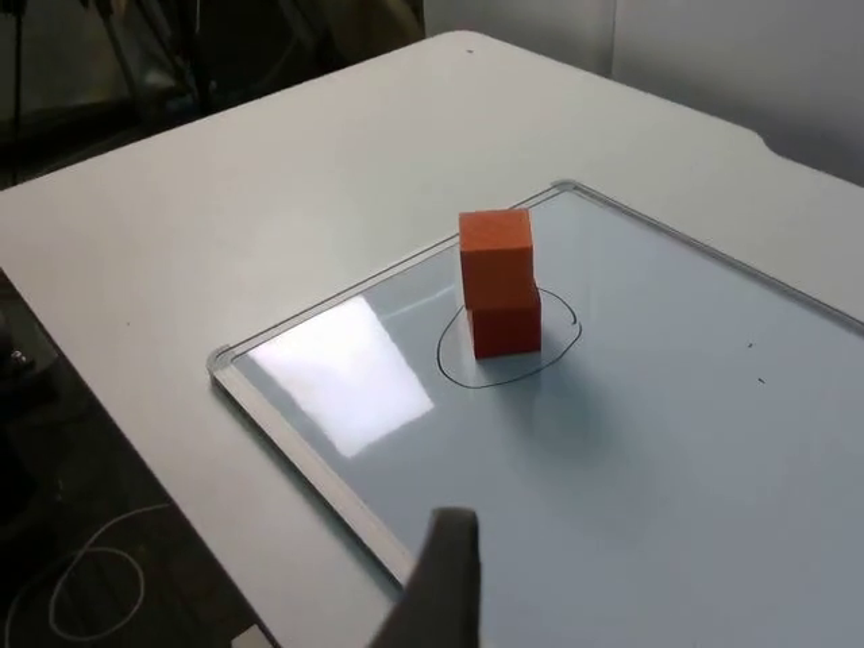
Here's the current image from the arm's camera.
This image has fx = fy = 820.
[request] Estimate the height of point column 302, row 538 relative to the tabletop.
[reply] ~0 mm.
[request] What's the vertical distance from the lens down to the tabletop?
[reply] ~403 mm.
